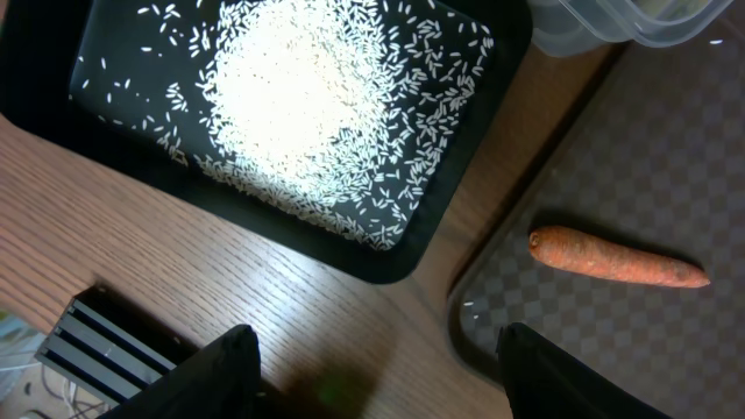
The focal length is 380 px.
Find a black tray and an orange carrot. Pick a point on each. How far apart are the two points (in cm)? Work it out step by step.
Black tray: at (44, 22), depth ≈ 22.4 cm
Orange carrot: at (567, 249), depth ≈ 24.1 cm
Offset across the image ≈ 34.8 cm
Depth offset = 24.1 − 22.4 = 1.7 cm
Distance = √(offset across the image² + depth offset²) = √(34.8² + 1.7²) = 34.8 cm
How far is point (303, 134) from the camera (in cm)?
25.5
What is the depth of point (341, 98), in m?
0.251
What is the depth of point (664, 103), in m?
0.250
